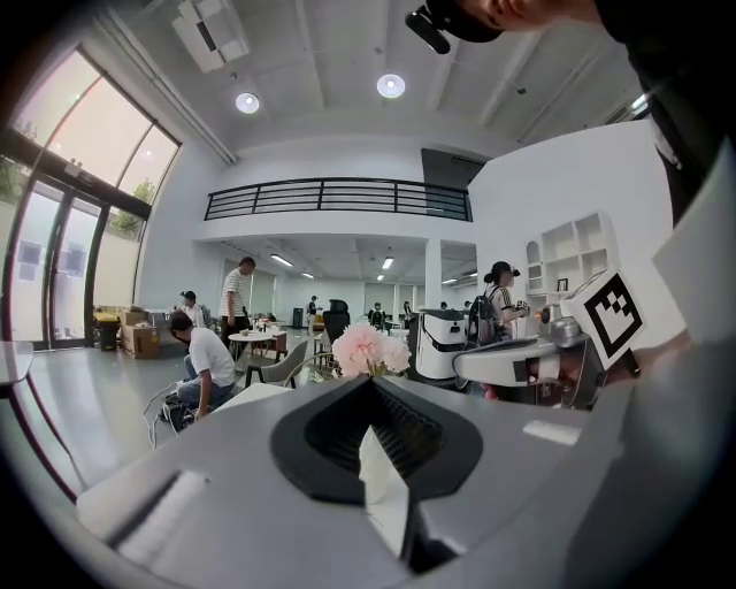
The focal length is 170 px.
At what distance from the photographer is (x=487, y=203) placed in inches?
101.04

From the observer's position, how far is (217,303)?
160.33 inches

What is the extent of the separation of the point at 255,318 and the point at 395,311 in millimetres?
5331

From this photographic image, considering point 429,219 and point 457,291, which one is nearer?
point 429,219

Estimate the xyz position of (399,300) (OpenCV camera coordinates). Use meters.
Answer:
(1.184, 0.341, 6.106)

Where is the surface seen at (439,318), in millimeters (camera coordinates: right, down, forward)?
(881, 322, 1976)

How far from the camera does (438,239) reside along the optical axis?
2.977 meters

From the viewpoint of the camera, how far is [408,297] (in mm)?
6067

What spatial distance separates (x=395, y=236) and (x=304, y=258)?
335.8 centimetres

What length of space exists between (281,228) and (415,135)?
147.09 inches

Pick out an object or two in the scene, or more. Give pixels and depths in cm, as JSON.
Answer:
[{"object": "flowers", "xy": [370, 347], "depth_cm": 22.1}]

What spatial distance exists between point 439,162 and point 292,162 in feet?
13.989

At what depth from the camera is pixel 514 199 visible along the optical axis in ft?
6.260

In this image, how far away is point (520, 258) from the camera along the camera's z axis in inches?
73.72

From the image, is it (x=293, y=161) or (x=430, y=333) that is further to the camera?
(x=293, y=161)

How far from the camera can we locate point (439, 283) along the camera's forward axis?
290.3 cm

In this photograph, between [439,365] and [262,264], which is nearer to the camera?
[439,365]

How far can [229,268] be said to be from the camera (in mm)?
4426
